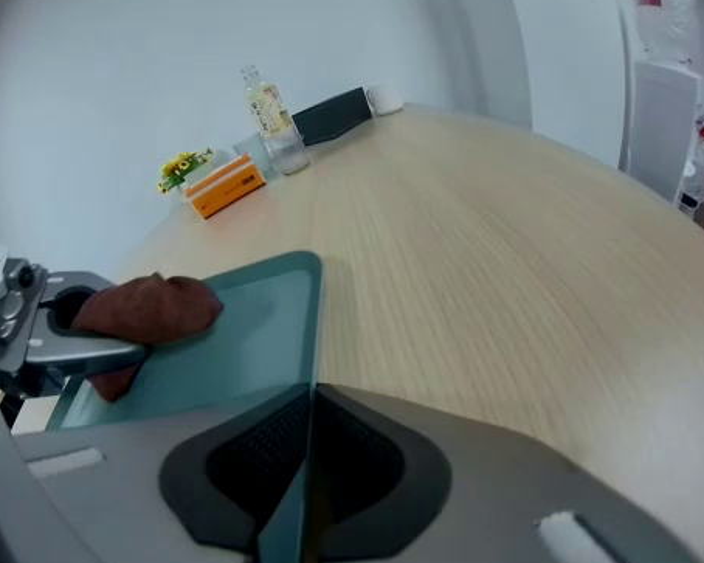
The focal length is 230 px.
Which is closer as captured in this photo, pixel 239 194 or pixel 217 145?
pixel 239 194

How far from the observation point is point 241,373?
0.441ft

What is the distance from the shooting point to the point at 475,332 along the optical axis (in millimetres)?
113

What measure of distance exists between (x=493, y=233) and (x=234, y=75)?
0.911 metres

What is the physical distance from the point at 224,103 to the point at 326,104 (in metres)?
0.431

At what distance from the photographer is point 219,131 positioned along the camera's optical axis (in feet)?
2.227

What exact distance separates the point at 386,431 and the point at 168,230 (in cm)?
72.8

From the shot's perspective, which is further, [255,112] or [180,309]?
[255,112]

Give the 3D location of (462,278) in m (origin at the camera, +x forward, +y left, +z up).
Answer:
(0.138, -0.068, 0.002)

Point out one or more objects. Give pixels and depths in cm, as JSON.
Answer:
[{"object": "cloth", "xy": [148, 310], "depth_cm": 12.1}, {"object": "tray", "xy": [239, 337], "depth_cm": 15.0}]

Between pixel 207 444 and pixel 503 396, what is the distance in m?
0.113

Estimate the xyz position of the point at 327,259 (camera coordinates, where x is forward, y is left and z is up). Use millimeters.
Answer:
(192, 20, 18)

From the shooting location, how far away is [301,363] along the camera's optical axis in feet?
0.434

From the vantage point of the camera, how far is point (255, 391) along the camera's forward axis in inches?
4.97

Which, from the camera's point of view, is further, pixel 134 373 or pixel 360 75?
pixel 360 75

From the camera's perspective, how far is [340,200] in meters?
0.267

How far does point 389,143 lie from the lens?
375 mm

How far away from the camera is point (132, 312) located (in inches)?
4.65
